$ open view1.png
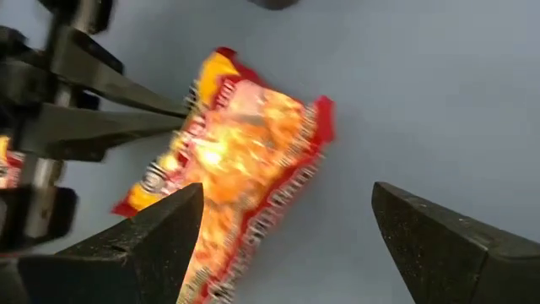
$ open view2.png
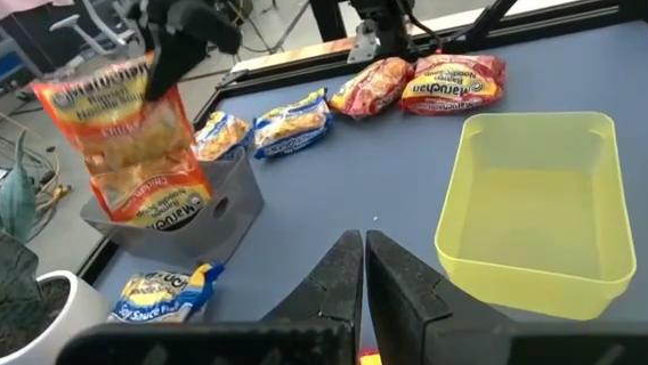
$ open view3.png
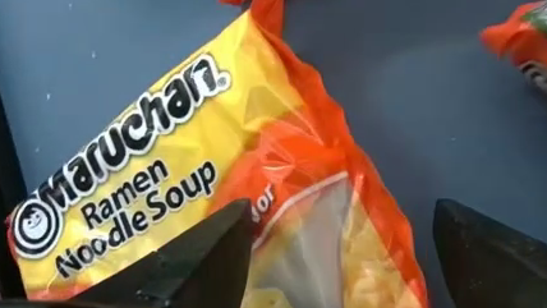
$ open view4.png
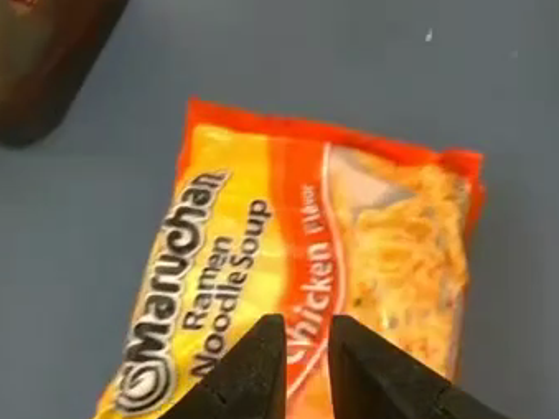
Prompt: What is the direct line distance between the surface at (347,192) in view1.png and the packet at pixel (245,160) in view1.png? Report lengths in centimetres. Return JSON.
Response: {"answer_cm": 5.7}

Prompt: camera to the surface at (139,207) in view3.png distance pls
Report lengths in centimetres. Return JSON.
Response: {"answer_cm": 12.1}

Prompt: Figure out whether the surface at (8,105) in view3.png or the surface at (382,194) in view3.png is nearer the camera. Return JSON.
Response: {"answer": "surface at (382,194) in view3.png"}

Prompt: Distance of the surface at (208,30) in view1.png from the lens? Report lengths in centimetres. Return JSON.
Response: {"answer_cm": 20.2}

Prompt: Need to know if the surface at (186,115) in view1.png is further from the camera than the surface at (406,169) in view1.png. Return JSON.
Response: {"answer": true}

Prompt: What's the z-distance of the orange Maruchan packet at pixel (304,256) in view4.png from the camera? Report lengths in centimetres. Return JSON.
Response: {"answer_cm": 18.1}

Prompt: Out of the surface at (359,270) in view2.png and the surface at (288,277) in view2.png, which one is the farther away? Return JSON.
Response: {"answer": "surface at (288,277) in view2.png"}

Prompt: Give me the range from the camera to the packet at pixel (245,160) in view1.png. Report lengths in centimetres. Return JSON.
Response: {"answer_cm": 12.3}

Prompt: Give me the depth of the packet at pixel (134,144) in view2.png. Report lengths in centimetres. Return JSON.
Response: {"answer_cm": 38.5}

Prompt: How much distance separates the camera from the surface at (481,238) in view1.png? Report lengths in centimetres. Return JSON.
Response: {"answer_cm": 6.3}

